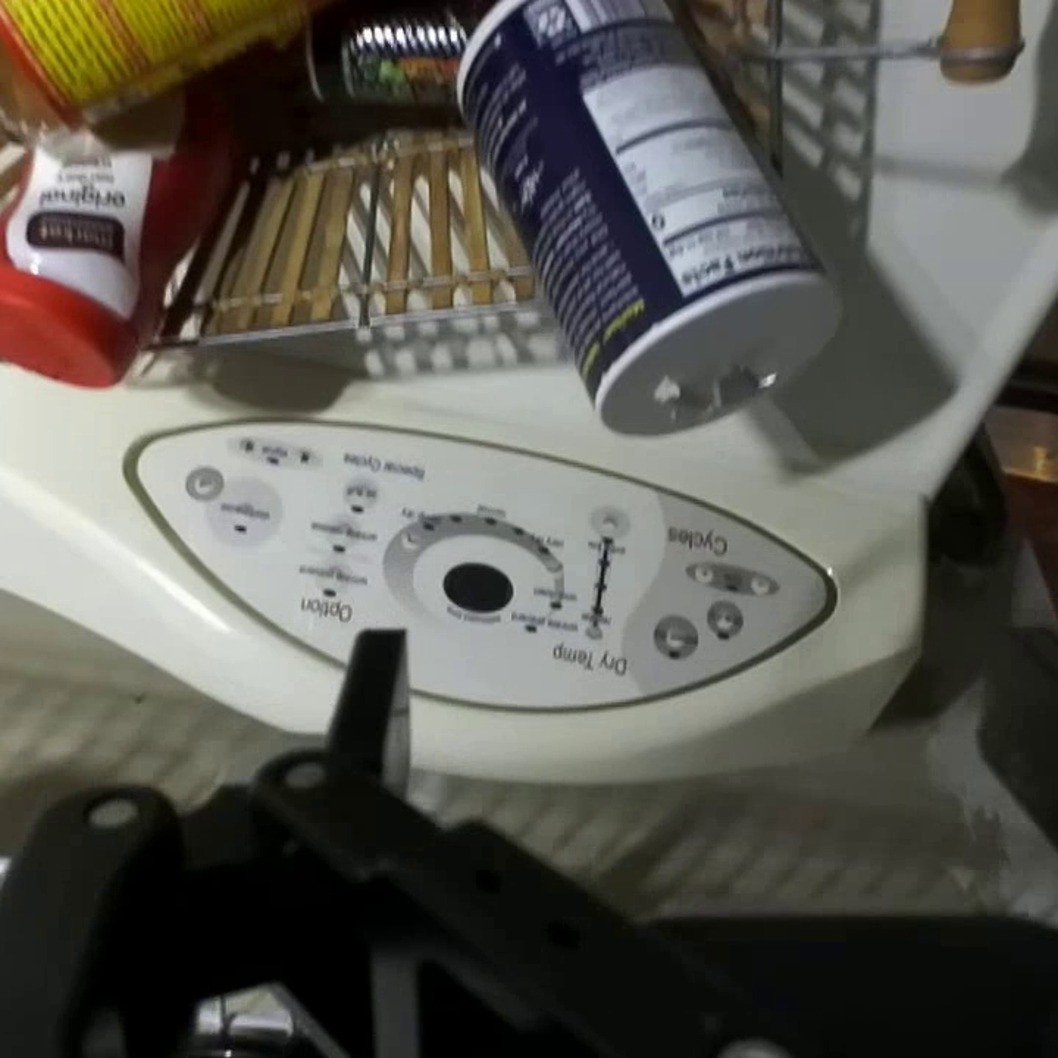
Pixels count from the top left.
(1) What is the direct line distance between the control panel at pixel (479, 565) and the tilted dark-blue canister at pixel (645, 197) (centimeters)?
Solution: 24.7 cm
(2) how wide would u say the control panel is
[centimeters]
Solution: 13.2 cm
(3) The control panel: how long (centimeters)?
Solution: 32.3 cm
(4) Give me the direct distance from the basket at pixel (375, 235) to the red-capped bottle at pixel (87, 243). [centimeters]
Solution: 11.1 cm
